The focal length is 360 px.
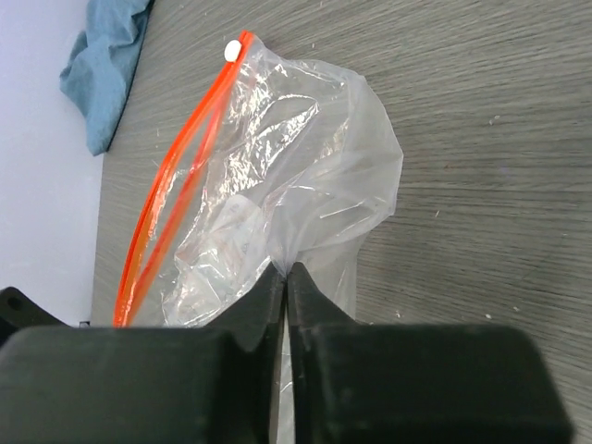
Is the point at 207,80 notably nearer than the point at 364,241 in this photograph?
No

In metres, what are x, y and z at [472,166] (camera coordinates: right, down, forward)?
(0.082, -0.027, 0.164)

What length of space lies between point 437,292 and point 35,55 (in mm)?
729

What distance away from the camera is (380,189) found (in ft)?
0.633

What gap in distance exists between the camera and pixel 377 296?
0.649 feet

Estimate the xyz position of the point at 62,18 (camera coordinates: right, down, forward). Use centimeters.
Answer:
(-39.4, -35.9, 61.9)

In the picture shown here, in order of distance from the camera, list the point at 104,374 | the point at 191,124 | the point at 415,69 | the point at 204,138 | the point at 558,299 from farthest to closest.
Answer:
1. the point at 191,124
2. the point at 204,138
3. the point at 415,69
4. the point at 558,299
5. the point at 104,374

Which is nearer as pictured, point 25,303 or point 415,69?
point 25,303

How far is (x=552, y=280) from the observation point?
5.47 inches

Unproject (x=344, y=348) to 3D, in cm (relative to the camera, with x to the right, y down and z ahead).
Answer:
(0.5, 1.2, 3.6)

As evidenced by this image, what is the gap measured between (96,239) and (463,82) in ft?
2.114

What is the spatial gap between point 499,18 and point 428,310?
5.35 inches

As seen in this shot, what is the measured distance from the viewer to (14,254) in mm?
612

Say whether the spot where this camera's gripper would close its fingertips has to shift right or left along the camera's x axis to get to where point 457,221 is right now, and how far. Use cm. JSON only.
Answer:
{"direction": "right", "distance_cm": 7.9}

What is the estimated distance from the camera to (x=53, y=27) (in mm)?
612

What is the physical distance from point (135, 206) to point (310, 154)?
1.142ft

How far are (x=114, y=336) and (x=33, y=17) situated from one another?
77.7 centimetres

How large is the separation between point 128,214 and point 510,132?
487mm

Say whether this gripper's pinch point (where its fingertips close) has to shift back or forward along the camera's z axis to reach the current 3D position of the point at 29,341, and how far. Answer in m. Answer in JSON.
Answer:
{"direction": "back", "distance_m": 0.115}

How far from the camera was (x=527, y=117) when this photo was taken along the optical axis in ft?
0.485

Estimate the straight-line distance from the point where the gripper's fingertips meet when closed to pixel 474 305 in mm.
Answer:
86

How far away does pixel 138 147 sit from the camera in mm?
497

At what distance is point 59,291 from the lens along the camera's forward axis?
66.3 centimetres

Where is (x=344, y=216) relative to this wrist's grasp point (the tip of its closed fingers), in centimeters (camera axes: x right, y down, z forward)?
(3.0, -2.3, 4.2)

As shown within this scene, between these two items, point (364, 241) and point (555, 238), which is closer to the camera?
point (555, 238)

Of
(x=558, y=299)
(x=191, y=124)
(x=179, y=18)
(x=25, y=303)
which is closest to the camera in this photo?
(x=558, y=299)

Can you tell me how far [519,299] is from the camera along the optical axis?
5.79 inches
